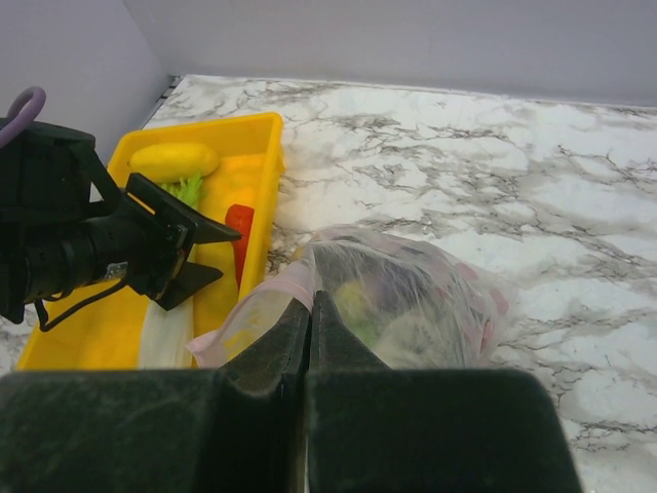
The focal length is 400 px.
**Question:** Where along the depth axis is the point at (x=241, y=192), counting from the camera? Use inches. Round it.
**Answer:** 22

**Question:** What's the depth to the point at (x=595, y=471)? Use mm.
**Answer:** 319

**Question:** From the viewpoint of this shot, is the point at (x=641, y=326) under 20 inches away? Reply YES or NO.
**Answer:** YES

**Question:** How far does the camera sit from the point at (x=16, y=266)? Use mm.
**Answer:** 260

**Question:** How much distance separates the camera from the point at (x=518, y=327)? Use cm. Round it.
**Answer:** 39

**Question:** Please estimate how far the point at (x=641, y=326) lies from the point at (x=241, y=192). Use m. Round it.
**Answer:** 0.48

